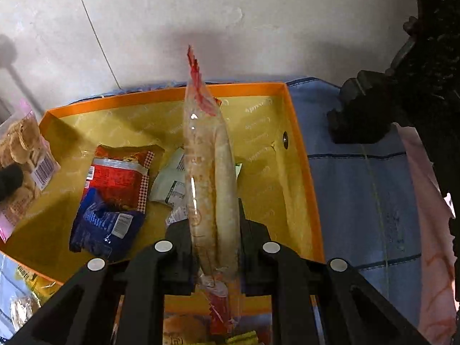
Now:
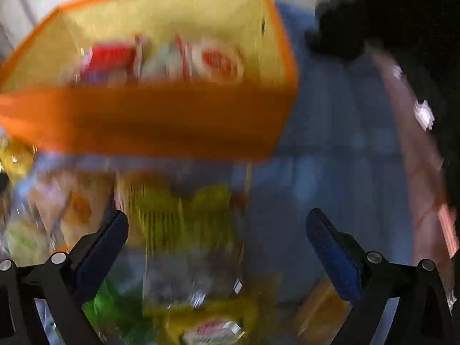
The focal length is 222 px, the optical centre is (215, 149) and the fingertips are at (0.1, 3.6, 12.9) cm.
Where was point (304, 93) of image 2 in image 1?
[329, 196]
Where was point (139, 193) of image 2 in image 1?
[178, 344]
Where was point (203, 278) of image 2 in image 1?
out of view
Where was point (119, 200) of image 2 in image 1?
out of view
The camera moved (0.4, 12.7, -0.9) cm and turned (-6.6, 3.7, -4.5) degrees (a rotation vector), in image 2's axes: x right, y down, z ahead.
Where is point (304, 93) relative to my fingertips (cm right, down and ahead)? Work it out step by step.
Same point in image 1: (329, 196)
Lens distortion: too large to triangulate
Estimated depth ~ 27.2 cm
Right of the camera ~ 11.9 cm
Down from the camera ~ -7.5 cm
Offset = (right, down, depth) - fingertips = (11.9, -7.5, 27.2) - (0.1, 3.6, 12.9) = (11.8, -11.1, 14.3) cm
Would the fingertips close on that exact spot? no
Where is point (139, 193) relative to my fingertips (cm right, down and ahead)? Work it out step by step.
Same point in image 1: (178, 344)
Lens distortion: too large to triangulate
Estimated depth ~ 17.0 cm
Right of the camera ~ -6.2 cm
Down from the camera ~ 3.5 cm
Offset = (right, down, depth) - fingertips = (-6.2, 3.5, 17.0) - (0.1, 3.6, 12.9) = (-6.3, -0.1, 4.1) cm
Would the fingertips close on that exact spot? no
